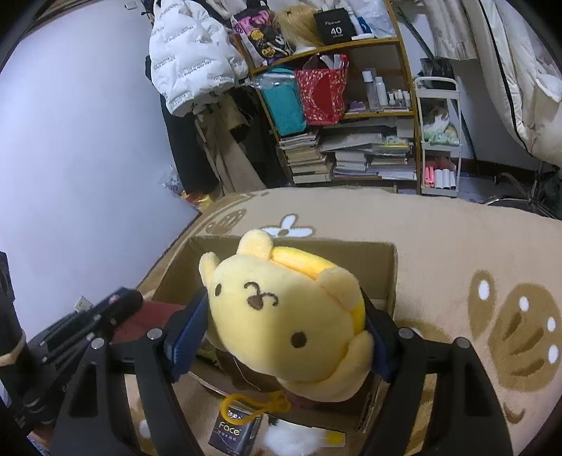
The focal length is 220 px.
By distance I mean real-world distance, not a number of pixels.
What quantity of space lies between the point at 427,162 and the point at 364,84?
48.7cm

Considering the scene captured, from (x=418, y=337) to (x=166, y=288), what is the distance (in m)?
0.26

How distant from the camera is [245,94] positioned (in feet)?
3.27

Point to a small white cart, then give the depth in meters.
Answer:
(438, 140), 0.647 meters

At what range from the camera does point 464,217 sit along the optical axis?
270mm

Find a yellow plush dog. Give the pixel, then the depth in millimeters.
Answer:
(287, 315), 80 millimeters

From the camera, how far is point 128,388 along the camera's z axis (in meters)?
0.23

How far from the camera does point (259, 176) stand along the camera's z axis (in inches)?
45.67

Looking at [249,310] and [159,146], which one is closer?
[249,310]

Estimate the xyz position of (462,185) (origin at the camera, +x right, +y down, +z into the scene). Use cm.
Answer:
(96.1, -25.3, 82.3)

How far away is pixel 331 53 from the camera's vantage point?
0.63 metres

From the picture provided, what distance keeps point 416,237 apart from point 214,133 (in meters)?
1.00

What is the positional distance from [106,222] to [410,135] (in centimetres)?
156.1

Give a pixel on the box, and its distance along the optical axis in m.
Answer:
(379, 266), 0.183 m

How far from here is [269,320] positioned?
79 mm

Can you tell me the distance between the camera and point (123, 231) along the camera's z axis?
37.86 inches

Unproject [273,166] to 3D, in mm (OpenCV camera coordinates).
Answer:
(-39, -372, 1182)

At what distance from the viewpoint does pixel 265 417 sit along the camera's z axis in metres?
0.18

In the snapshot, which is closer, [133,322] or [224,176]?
[133,322]

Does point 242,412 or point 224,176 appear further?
point 224,176
